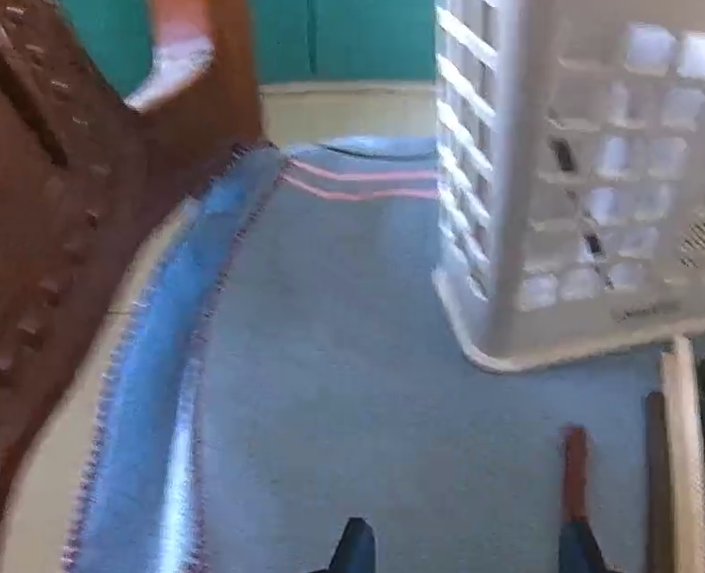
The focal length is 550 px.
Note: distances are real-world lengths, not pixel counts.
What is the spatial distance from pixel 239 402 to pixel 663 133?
0.154m

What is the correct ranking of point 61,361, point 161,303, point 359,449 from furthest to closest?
point 161,303
point 359,449
point 61,361

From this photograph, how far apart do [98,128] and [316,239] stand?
0.118 meters

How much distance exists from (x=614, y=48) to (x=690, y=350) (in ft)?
0.441

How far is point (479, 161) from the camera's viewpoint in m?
0.156

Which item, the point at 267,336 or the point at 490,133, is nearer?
the point at 490,133

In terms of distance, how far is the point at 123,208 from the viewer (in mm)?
152

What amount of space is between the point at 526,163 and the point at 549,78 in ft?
0.085

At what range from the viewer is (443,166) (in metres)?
0.197

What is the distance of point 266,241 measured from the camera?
0.227m

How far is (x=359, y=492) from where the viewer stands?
158 millimetres

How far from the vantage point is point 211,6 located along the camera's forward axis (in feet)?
0.644

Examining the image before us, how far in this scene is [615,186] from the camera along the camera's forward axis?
5.70 inches

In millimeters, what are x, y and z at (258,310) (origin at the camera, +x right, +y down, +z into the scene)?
(-35, 8, 204)

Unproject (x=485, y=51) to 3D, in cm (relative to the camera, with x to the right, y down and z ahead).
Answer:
(3.1, -6.3, 13.1)

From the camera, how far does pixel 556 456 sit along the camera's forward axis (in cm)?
16.4

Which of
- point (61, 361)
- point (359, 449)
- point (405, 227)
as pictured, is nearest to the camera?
point (61, 361)

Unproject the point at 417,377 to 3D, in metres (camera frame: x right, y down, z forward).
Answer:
(0.023, 0.032, 0.192)

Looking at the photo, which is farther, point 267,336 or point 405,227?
point 405,227

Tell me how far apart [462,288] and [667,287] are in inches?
3.05

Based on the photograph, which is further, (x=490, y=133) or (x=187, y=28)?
(x=187, y=28)

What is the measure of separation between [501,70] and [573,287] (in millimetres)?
81

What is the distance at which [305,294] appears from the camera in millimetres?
217
